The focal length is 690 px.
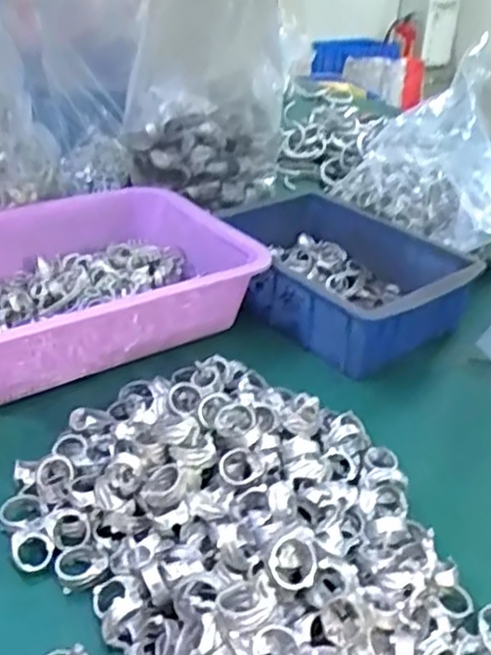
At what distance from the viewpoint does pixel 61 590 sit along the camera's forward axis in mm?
403

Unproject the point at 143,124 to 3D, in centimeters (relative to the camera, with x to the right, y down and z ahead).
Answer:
(-11.3, -22.6, 76.5)

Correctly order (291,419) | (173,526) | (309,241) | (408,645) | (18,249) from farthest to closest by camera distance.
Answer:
(309,241)
(18,249)
(291,419)
(173,526)
(408,645)

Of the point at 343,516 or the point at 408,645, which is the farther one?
the point at 343,516

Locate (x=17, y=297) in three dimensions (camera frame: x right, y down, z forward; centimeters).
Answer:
(-20.1, -2.6, 61.1)

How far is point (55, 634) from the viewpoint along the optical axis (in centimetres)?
39.3

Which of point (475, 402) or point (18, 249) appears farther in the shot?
point (18, 249)

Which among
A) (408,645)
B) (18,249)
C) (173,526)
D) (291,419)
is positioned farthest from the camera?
(18,249)

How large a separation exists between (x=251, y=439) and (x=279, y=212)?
40.8 cm

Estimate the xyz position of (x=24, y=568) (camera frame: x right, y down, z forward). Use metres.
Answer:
(-0.128, 0.140, 0.403)

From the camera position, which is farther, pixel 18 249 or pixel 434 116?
pixel 434 116

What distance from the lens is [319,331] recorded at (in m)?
0.61

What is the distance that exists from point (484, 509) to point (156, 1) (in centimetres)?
68.7

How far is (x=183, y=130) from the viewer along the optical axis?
2.461 feet

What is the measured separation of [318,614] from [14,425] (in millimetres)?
282

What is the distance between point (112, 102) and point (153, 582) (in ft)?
2.66

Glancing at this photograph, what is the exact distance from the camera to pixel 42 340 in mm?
575

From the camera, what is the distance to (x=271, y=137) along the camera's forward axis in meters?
0.81

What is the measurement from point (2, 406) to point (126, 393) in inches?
3.78

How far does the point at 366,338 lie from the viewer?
578 millimetres

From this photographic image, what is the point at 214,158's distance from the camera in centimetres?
77.3

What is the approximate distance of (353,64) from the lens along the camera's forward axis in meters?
2.44

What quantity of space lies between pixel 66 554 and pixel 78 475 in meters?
0.06
